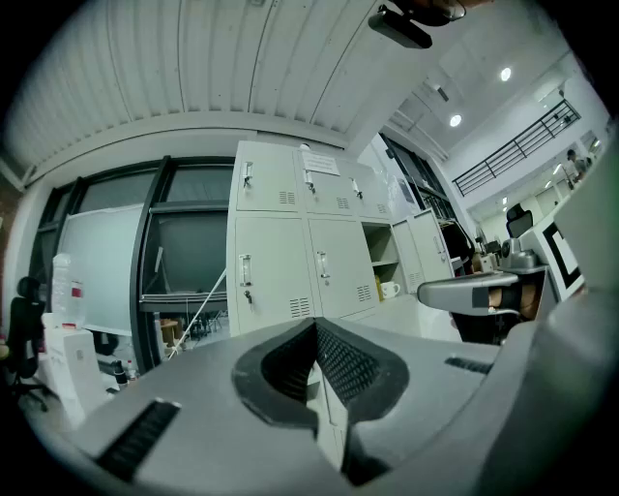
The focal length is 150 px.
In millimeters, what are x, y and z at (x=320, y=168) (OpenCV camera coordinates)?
(55, -440, 758)

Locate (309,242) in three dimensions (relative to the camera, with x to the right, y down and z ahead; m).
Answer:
(-0.007, -0.017, 0.586)

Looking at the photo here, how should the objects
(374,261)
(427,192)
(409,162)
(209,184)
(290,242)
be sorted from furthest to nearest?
(409,162), (427,192), (209,184), (374,261), (290,242)

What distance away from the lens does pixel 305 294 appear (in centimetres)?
51.3

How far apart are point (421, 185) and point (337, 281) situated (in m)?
3.776

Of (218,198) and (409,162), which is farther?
(409,162)

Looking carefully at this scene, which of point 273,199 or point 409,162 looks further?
point 409,162

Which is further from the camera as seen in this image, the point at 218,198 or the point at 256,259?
the point at 218,198

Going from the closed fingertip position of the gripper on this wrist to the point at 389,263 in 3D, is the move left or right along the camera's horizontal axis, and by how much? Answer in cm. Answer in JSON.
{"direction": "right", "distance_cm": 44.8}

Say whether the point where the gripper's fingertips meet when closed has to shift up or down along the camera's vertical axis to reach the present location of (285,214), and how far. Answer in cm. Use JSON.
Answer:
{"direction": "up", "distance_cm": 18.6}

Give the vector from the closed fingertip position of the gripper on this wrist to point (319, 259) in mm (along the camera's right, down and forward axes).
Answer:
(28, -4, 470)

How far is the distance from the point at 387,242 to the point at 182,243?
168.7 cm

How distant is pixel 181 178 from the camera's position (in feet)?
4.158

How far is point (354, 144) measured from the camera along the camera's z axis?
158.6 cm

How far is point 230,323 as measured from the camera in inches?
15.75

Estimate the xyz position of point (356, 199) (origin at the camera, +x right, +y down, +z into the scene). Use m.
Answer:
(0.256, -0.267, 0.777)

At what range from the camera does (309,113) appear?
53.43 inches

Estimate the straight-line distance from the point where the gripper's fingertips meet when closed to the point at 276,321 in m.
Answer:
0.410

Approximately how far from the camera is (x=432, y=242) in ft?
2.131

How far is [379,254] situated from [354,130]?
61.86 inches

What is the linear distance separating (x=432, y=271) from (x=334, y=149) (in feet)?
5.789

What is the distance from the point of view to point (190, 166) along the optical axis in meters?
1.307

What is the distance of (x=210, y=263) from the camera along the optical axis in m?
1.151

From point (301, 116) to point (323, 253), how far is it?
5.759ft

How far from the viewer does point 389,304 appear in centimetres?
63.1

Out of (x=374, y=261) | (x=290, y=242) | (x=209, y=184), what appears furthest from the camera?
(x=209, y=184)

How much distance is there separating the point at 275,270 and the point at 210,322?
1.052 metres
